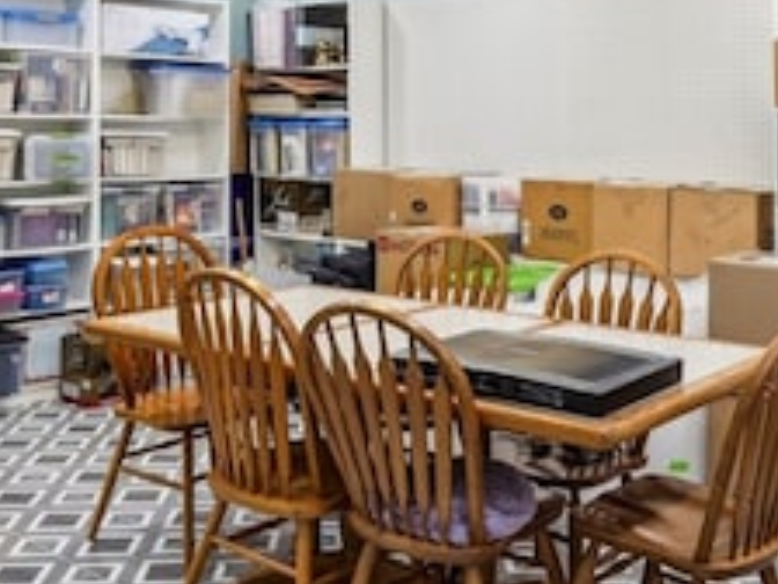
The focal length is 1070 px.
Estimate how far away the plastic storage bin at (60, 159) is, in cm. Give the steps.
Opposite edges: (21, 159), (90, 159)
True size: about 34.5 cm
Size in the image = 90 - 21 = 69 px
Depth = focal length * true size / size in the image = 1070 * 34.5 / 69 = 535.0 cm
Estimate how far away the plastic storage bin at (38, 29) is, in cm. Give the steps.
Opposite edges: (3, 24), (83, 29)
True size: about 40.0 cm
Size in the image = sqrt((83 - 3)^2 + (29 - 24)^2) = 80 px
Depth = focal length * true size / size in the image = 1070 * 40.0 / 80 = 535.0 cm
